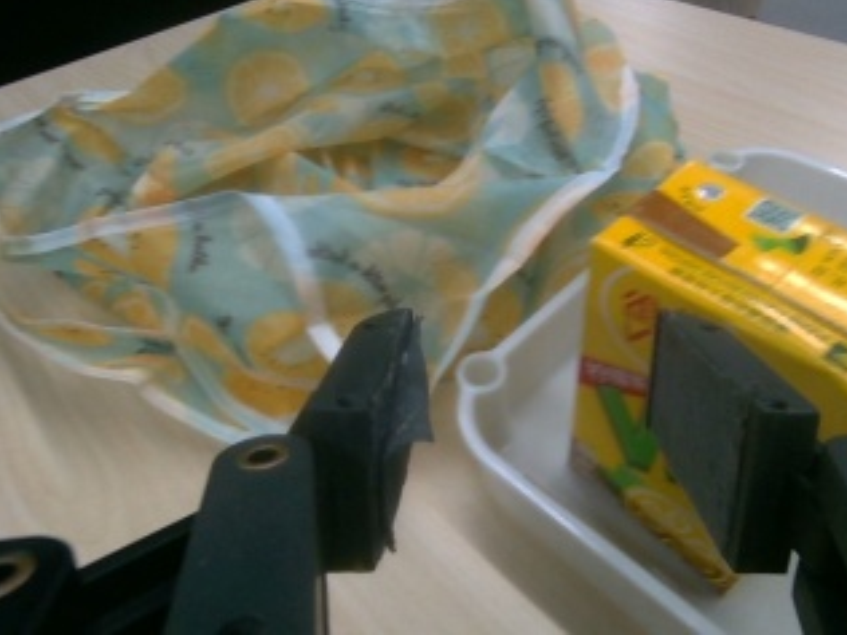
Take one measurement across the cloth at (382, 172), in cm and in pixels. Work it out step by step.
Physical span ≈ 26.2 cm
Edges: (19, 337), (625, 63)
Apparent span = sqrt((625 - 19)^2 + (337 - 63)^2) = 665 px
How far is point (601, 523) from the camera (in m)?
0.20
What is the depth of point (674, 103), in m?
0.38
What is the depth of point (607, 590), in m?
0.17
